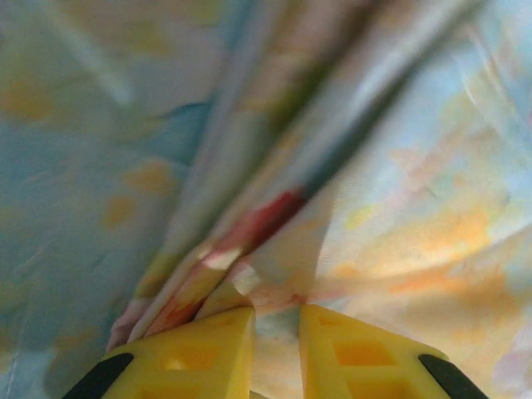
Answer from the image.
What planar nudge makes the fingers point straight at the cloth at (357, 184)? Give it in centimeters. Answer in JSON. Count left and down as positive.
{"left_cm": -2.1, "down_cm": -3.9}
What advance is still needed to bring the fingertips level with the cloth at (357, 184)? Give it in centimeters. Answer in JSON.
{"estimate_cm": 0.9}
